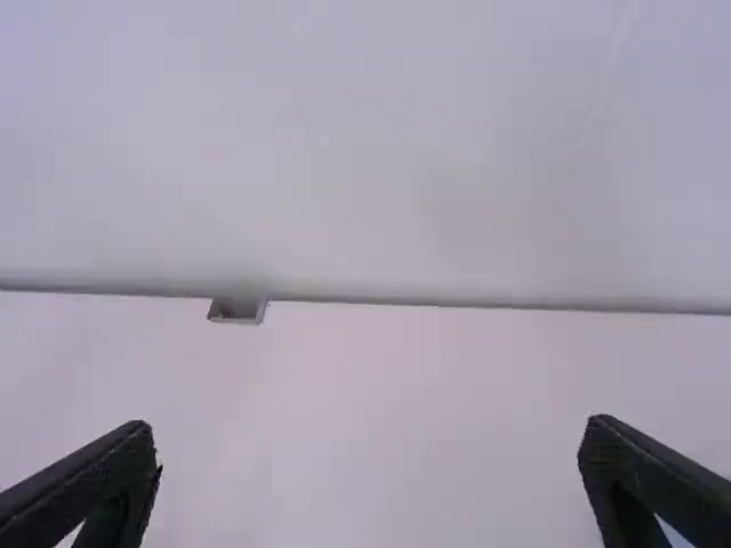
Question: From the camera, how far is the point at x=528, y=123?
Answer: Approximately 33 centimetres

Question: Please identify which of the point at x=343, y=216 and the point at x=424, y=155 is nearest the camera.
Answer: The point at x=424, y=155

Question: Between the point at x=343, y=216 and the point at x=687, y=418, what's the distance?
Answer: Approximately 36 centimetres

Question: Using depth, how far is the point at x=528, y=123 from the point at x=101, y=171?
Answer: Approximately 38 centimetres

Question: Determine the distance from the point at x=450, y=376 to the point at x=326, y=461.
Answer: Approximately 14 centimetres

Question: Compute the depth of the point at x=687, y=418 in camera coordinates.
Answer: Approximately 40 centimetres

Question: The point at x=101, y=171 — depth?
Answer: Approximately 42 centimetres

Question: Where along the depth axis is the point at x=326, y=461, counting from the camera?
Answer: Approximately 40 centimetres

